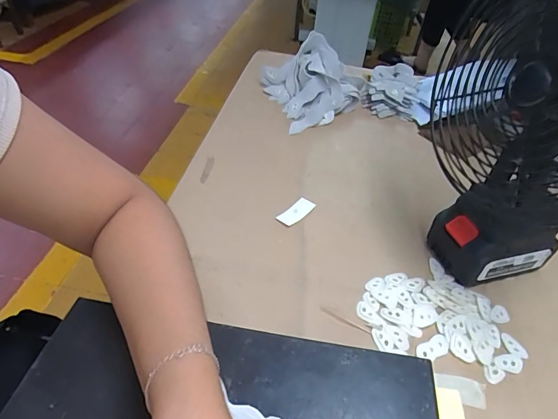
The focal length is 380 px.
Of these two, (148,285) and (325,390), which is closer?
(148,285)

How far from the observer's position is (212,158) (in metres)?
0.529

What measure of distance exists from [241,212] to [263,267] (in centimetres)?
8.7

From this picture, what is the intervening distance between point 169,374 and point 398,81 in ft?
2.110

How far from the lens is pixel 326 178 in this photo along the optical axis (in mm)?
530

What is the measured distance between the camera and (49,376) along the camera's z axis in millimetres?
280

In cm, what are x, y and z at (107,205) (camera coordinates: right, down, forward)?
(-12.9, -0.3, 28.6)

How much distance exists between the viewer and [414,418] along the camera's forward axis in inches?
10.96

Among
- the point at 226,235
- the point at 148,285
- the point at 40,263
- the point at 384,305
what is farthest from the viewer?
the point at 40,263

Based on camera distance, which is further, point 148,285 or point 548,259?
point 548,259

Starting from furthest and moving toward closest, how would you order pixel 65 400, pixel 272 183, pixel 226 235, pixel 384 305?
pixel 272 183
pixel 226 235
pixel 384 305
pixel 65 400

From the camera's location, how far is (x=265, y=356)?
1.008ft

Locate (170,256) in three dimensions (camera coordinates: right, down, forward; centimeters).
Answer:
(-7.7, 3.3, 27.0)

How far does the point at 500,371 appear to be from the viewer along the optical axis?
1.089 feet

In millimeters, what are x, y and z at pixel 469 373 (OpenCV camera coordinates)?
(166, 143, 330)

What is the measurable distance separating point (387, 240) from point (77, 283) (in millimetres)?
1233

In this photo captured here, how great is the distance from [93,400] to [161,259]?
115mm

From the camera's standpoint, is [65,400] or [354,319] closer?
[65,400]

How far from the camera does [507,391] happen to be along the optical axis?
12.63 inches

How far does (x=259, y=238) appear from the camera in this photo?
1.417 ft

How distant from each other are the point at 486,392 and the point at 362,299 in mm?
127

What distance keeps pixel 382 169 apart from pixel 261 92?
0.880ft

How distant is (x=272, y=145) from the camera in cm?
57.6
